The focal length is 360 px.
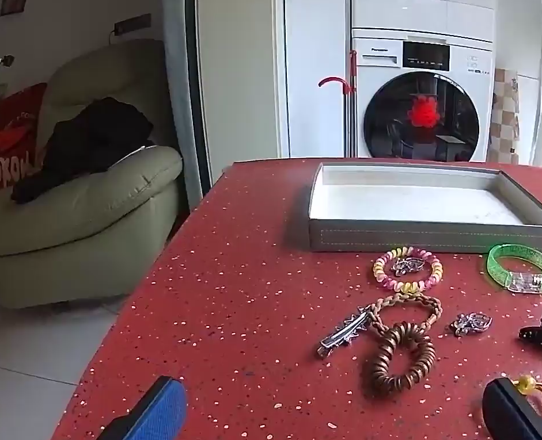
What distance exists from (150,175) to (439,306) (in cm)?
92.6

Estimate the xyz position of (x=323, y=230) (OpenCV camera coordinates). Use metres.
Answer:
(0.051, 0.011, 0.347)

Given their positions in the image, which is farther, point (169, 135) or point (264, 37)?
point (169, 135)

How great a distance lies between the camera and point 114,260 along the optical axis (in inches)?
40.98

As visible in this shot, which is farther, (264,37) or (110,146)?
(110,146)

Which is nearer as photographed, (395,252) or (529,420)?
(529,420)

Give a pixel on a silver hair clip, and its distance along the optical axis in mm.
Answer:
(344,339), 232 mm

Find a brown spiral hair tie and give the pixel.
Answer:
(401,357)

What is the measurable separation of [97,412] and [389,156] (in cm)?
141.7

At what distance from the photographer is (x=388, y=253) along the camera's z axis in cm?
32.6

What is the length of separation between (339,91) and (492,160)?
75.5cm

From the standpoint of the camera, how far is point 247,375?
0.223m

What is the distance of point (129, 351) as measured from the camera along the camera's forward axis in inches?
10.05

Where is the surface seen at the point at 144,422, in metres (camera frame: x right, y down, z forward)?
(-0.037, 0.052, 0.081)

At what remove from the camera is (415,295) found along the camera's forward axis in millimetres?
262

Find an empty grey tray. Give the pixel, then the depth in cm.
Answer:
[436, 236], 32.5 cm

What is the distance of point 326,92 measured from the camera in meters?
1.384

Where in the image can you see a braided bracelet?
(407,308)

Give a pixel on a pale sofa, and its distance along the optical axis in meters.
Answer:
[87, 218], 0.975 meters

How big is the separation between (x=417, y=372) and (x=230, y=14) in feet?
3.839

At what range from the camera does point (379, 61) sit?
1.259 m

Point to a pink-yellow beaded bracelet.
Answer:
(408, 270)

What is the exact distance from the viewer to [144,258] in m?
1.069
